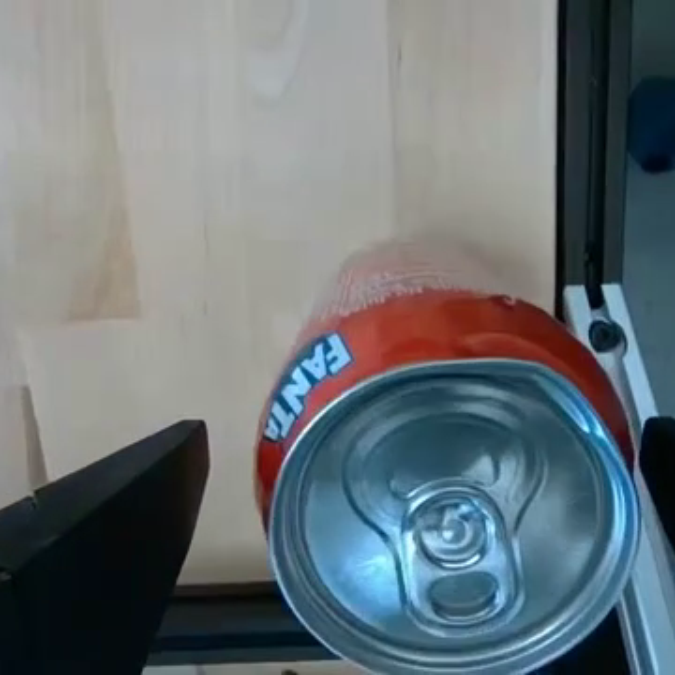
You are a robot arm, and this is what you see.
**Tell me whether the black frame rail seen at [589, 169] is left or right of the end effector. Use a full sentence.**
To center on the black frame rail seen at [589, 169], the arm must translate right.

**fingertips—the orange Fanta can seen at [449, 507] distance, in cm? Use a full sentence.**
The Euclidean distance from the gripper fingertips to the orange Fanta can seen at [449, 507] is 2.1 centimeters.

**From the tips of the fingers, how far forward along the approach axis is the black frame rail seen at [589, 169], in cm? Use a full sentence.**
Projected onto the approach axis, the distance from the fingertips to the black frame rail seen at [589, 169] comes to 10.6 centimeters.

